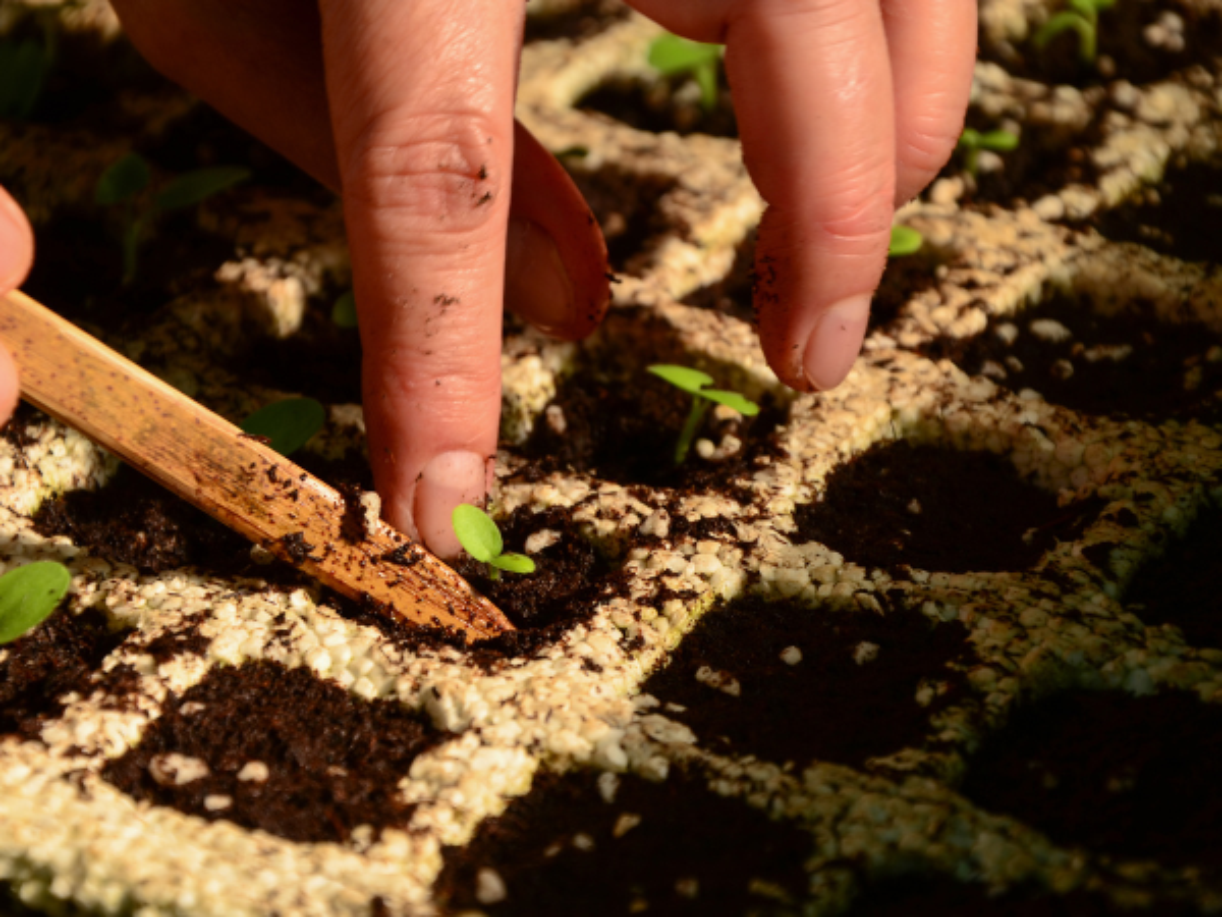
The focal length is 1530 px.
Judging from the image, the green leaf near (200, 186) is about 12 millimetres long.
The width of the small sprout near (161, 202) is 19 millimetres.
From the viewpoint of this photo, the green leaf near (200, 186) is 194 millimetres away.
